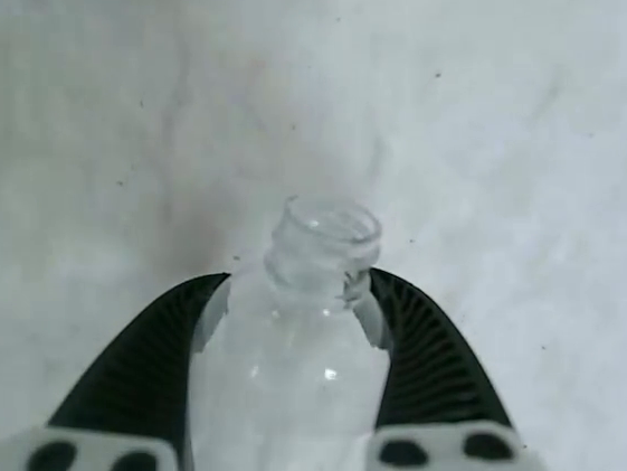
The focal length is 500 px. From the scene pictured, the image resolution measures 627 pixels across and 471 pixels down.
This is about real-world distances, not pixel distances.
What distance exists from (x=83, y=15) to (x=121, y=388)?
9.4cm

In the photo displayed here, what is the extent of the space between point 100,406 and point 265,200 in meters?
0.073

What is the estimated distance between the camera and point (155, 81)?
133mm

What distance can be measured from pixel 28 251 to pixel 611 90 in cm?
17.1

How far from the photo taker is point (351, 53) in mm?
136

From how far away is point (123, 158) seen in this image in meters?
0.137

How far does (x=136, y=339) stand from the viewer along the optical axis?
0.341ft

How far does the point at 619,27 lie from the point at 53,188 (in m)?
0.163

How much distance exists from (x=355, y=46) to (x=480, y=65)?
3.5 cm

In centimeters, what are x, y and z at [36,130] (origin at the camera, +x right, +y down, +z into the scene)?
(-7.3, -2.8, 13.3)

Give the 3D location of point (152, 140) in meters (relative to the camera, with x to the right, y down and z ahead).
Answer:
(-0.044, -0.026, 0.137)

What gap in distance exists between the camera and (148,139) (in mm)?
136

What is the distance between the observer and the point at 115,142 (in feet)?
0.446

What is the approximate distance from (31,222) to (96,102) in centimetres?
3.8

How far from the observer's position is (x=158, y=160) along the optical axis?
0.453 feet

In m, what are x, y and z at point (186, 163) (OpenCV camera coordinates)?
(-0.035, -0.020, 0.139)

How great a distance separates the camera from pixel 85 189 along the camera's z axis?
138 millimetres

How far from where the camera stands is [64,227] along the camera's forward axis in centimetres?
14.0
